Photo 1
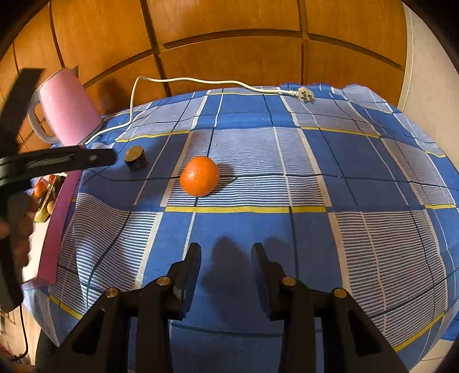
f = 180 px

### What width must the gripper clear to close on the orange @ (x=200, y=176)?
roughly 36 mm

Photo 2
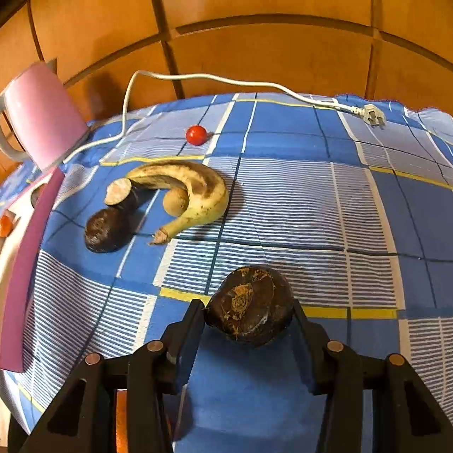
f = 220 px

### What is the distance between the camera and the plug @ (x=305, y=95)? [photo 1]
roughly 298 mm

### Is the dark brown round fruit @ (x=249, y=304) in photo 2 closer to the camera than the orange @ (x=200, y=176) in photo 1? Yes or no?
yes

